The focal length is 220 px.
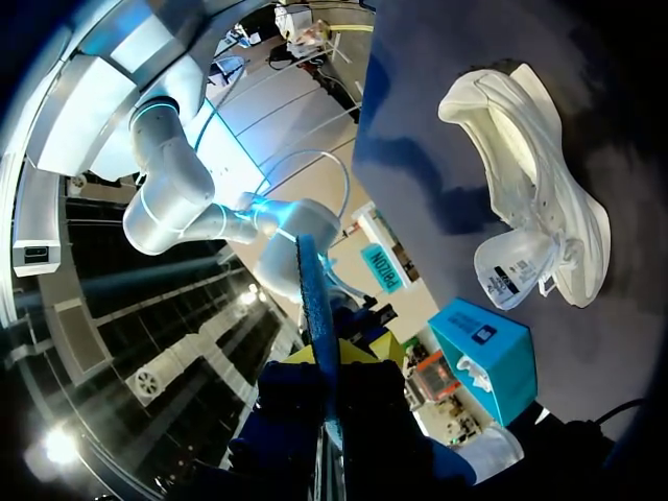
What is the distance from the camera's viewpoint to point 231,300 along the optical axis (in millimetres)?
6181

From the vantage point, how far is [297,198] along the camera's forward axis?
80.61 inches

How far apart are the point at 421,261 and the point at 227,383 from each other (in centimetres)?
554.3

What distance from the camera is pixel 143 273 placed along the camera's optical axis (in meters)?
3.521

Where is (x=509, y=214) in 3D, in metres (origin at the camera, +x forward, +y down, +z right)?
(0.156, -0.039, 0.168)

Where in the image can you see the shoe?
[532,209]

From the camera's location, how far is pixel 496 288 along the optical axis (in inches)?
5.83

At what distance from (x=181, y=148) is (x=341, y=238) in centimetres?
195.3

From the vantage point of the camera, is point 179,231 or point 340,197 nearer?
point 179,231

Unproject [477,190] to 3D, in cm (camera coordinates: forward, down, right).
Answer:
(30.8, -11.2, 25.0)

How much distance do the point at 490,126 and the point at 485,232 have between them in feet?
0.831

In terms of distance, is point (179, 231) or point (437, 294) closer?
point (179, 231)

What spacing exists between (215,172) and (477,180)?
1.849 meters

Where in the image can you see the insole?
(315, 303)

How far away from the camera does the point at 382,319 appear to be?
0.218 metres

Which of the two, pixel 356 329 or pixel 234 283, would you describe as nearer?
pixel 356 329

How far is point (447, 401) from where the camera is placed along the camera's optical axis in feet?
14.882

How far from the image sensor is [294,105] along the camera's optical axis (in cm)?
198.5

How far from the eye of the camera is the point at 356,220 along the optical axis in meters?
2.038
